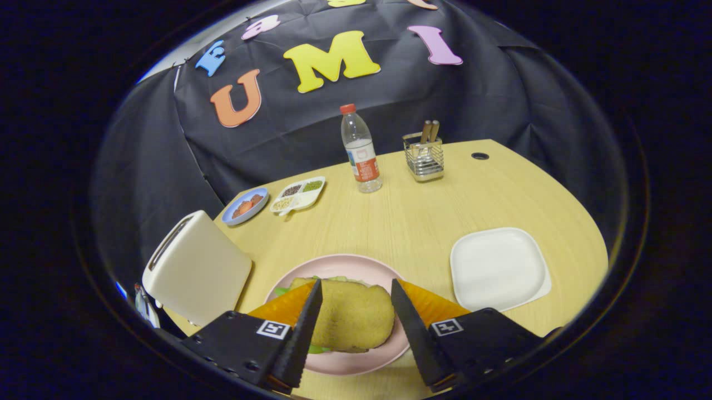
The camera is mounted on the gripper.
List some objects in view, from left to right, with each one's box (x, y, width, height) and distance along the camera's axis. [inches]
1. white divided plate: [270, 176, 55, 39], 18.3 in
2. clear plastic bottle: [340, 104, 42, 89], 14.0 in
3. metal wire basket: [402, 132, 42, 50], 15.1 in

